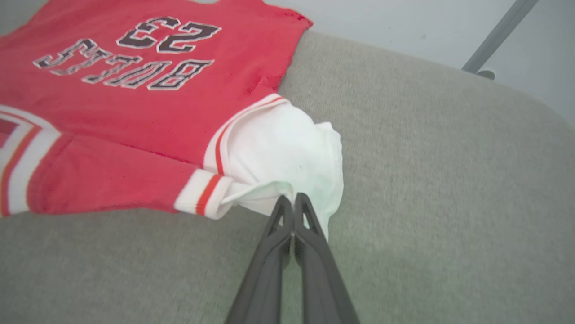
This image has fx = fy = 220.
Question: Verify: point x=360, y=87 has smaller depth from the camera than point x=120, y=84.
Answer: Nope.

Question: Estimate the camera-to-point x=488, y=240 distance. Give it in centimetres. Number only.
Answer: 18.1

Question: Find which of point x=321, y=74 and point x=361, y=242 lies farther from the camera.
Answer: point x=321, y=74

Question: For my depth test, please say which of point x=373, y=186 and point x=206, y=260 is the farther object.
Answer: point x=373, y=186

